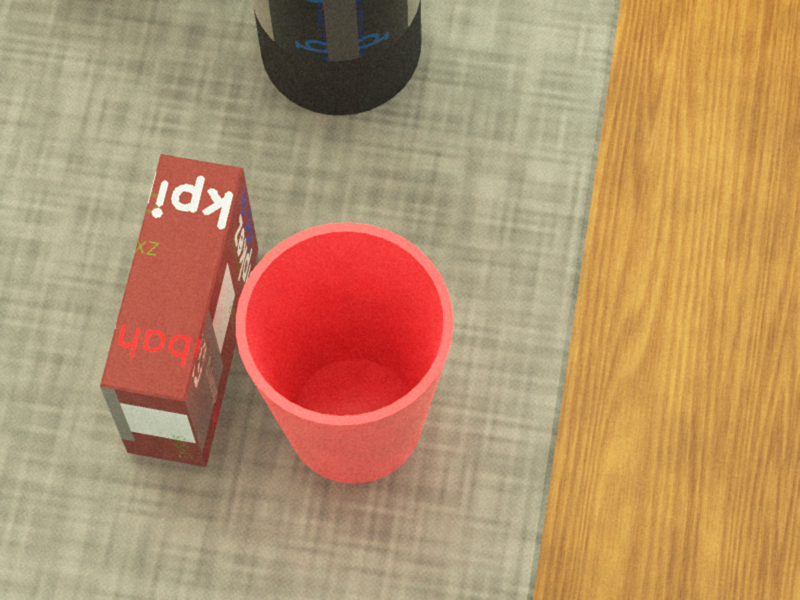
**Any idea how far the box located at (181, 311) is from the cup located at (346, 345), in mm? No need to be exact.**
That's roughly 75 mm.

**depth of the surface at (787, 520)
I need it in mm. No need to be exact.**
I'd say 1655 mm.

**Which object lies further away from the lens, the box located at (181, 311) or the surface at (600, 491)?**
the surface at (600, 491)

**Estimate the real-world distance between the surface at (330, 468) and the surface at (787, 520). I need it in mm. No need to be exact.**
Just about 974 mm.

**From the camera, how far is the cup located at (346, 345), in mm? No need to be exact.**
Its depth is about 762 mm.

